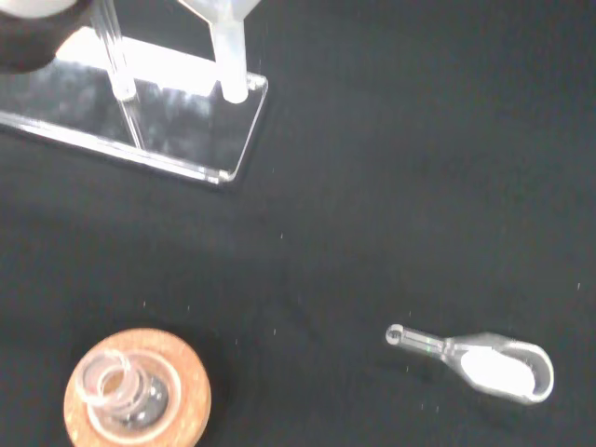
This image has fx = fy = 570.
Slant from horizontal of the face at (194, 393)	9°
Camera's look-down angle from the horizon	65°
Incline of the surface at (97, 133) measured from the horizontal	0°
